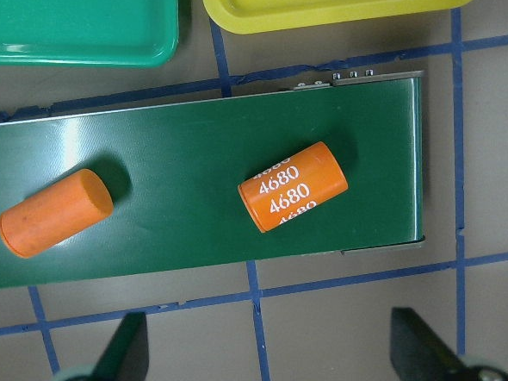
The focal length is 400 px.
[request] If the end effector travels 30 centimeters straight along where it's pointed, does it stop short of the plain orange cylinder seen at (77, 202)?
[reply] Nope.
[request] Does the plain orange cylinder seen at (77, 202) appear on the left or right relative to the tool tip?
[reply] I'm going with left.
